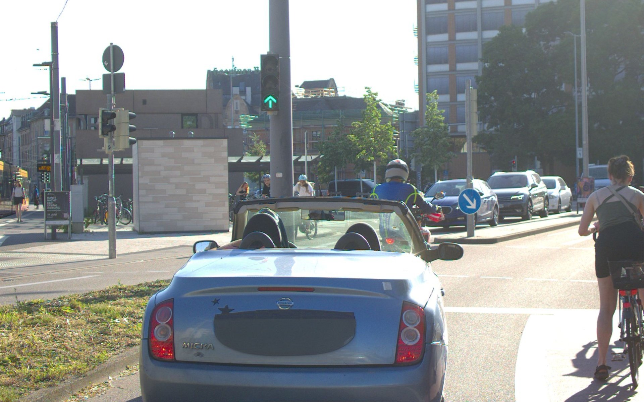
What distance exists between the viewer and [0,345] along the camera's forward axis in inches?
376

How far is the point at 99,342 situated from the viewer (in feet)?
33.0

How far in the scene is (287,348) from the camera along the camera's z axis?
578cm

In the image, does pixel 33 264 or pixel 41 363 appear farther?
pixel 33 264

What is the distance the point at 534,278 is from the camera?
1761cm

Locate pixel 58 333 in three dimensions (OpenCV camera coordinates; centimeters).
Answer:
(-237, 123, 1043)

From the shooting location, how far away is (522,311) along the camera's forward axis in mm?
13330

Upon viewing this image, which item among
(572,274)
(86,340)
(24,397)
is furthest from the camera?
(572,274)

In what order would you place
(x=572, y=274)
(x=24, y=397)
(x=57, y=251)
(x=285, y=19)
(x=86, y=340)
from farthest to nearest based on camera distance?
(x=57, y=251)
(x=572, y=274)
(x=285, y=19)
(x=86, y=340)
(x=24, y=397)

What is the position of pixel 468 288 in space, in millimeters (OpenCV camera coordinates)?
(2081, 1270, 16065)

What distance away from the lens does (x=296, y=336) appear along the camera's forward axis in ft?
19.1

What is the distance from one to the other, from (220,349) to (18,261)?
1879cm

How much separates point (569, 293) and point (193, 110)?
192ft

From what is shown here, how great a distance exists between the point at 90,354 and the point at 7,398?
6.47ft

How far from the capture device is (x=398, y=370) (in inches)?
226

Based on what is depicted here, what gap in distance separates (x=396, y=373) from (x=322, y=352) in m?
0.39

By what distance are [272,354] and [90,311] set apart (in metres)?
6.32

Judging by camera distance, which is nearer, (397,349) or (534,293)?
(397,349)

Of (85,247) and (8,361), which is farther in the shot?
(85,247)

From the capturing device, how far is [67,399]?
7710mm

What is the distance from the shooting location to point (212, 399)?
5744mm

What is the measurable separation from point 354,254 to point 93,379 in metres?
2.47

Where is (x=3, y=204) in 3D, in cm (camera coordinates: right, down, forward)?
(-1549, 39, 5629)
